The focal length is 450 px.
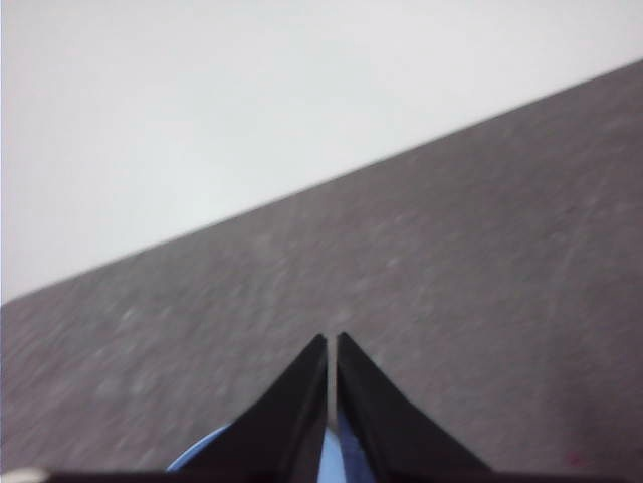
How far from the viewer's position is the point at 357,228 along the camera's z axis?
1.924 ft

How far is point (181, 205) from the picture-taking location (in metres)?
0.778

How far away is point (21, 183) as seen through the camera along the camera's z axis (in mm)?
760

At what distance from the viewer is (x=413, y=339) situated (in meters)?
0.403

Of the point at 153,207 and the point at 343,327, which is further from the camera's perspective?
the point at 153,207

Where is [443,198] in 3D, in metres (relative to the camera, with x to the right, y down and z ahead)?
(0.141, -0.051, 0.560)

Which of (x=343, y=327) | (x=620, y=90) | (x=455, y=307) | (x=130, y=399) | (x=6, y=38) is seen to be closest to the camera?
(x=455, y=307)

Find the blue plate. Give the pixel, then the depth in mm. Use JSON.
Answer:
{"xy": [332, 462], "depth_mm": 330}

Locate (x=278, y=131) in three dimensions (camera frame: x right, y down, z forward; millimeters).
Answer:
(-79, -169, 701)

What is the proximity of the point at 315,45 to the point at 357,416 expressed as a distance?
62.5 cm

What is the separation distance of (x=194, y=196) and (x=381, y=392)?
2.385 ft

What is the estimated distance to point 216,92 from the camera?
670mm

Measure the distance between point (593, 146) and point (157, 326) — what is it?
22.62 inches

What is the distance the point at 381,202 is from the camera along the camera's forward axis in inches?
24.24

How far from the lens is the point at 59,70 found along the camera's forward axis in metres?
0.657

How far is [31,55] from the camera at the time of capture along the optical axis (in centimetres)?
64.5

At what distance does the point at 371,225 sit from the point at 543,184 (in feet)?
0.663

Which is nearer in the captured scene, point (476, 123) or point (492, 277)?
point (492, 277)
